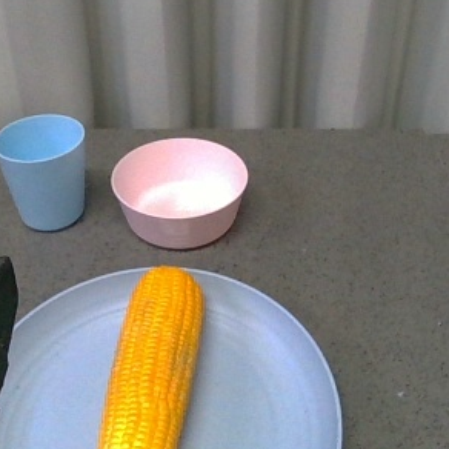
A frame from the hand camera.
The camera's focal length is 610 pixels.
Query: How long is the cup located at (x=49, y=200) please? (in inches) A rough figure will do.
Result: 4 inches
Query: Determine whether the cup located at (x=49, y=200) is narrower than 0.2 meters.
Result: yes
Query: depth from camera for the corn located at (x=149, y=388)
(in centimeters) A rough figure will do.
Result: 35 centimeters
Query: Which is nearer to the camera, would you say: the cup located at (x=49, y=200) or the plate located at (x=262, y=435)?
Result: the plate
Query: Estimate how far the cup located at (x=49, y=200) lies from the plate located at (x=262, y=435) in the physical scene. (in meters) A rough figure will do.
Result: 0.26 meters
